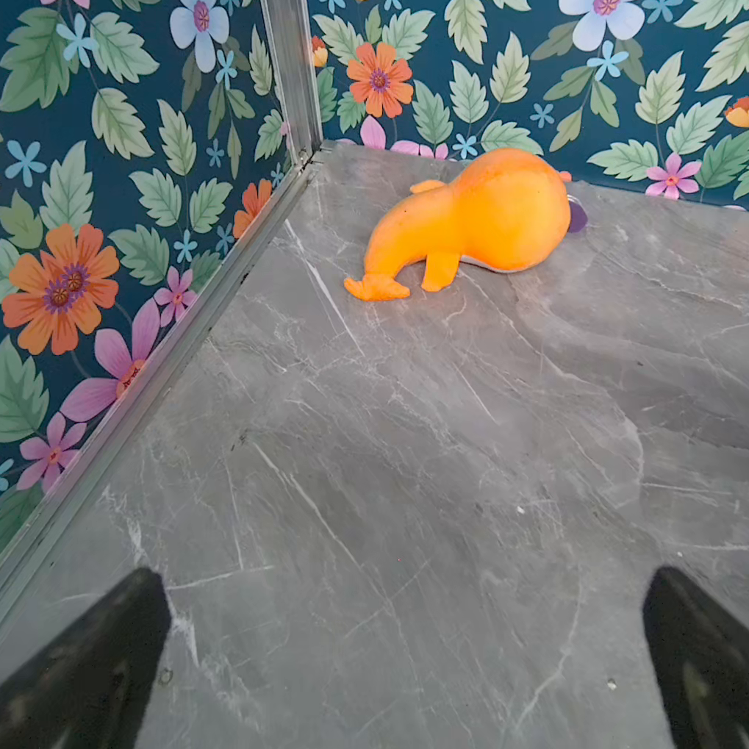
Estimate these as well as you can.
Operator: How far should the end effector advance along its axis to be level with the orange plush toy? Answer in centimeters. Just the number.
Robot: 37.4
Operator: Quick one: lateral offset from the jaws to the orange plush toy? Answer in centimeters. Just the number. Use signs: + is right.
Robot: +7.2
